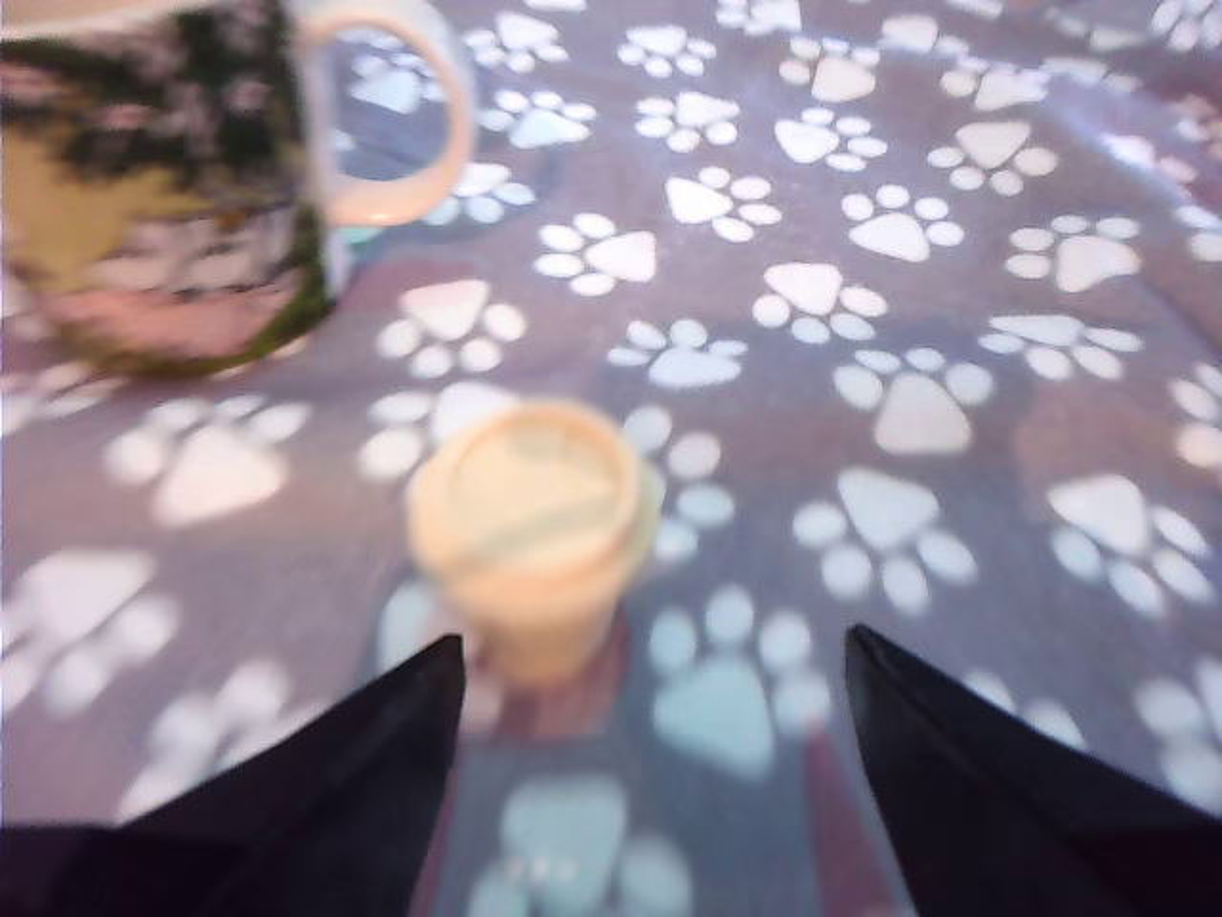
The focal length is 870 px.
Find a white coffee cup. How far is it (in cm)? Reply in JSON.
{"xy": [163, 182], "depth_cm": 15.4}
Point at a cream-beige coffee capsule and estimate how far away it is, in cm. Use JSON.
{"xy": [529, 526], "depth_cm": 12.3}
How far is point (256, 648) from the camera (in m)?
0.151
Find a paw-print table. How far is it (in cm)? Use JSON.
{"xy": [953, 287], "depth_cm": 21.8}
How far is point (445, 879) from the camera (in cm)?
13.0
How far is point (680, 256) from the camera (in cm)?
22.2
